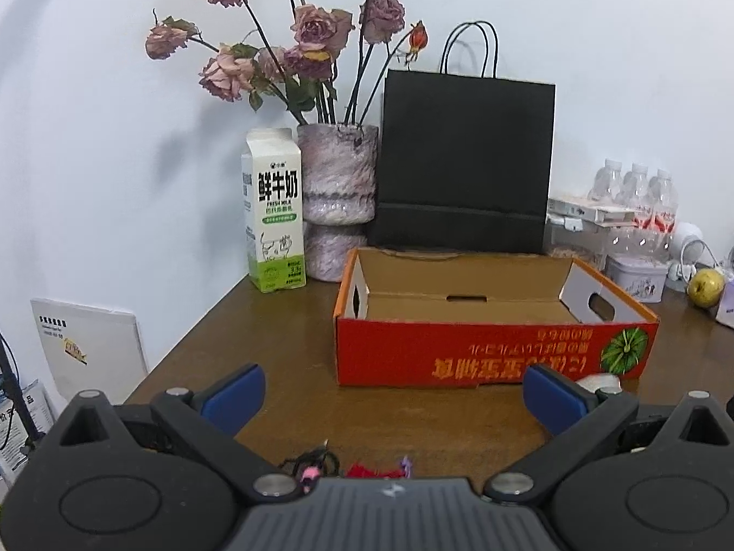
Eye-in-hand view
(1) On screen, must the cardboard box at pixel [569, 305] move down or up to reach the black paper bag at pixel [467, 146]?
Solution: up
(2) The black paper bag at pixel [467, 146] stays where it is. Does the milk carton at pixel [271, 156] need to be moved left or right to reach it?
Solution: right
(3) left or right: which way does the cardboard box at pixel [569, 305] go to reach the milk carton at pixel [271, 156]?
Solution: left
